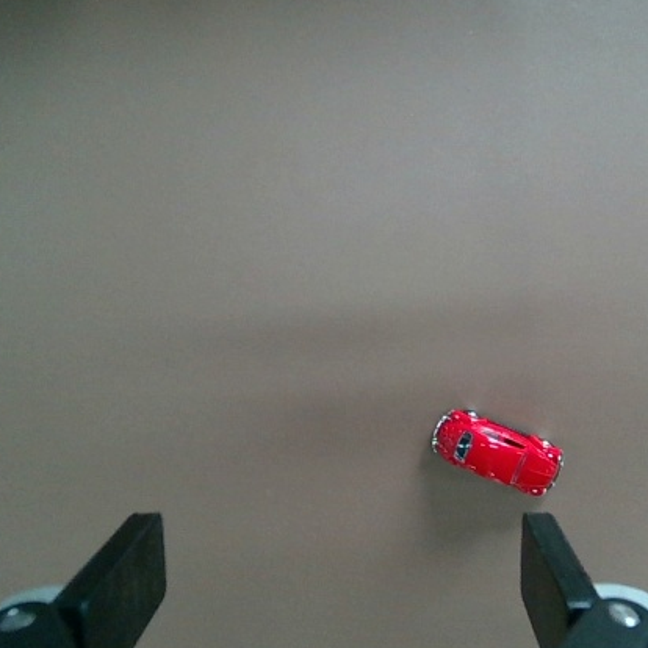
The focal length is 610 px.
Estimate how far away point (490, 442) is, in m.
0.50
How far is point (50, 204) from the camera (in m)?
0.52
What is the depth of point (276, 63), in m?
0.50
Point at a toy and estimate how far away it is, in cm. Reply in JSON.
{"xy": [498, 451], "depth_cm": 50.0}
